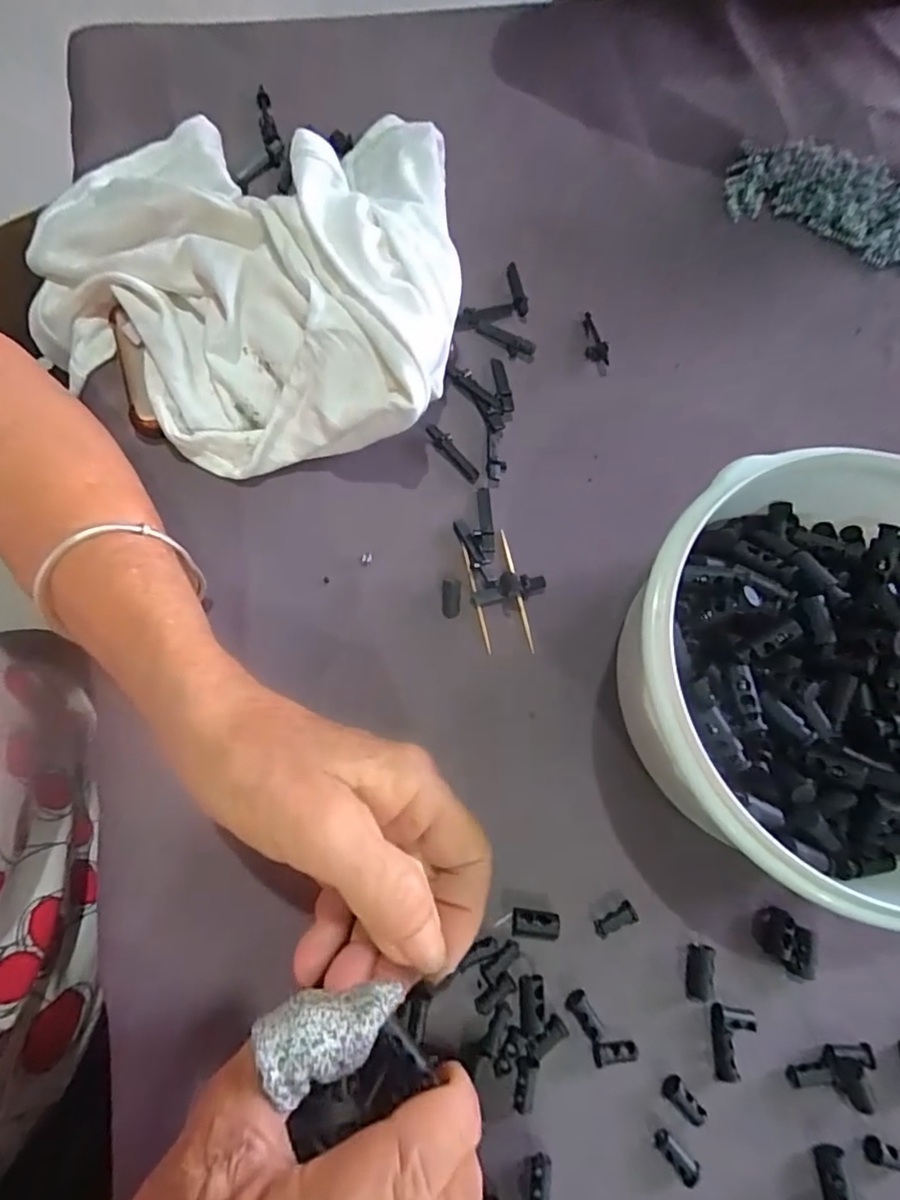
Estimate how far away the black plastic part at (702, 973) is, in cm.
22.7
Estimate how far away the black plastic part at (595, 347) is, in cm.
31.1
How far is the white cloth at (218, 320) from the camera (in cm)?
28.8
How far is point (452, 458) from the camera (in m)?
0.288
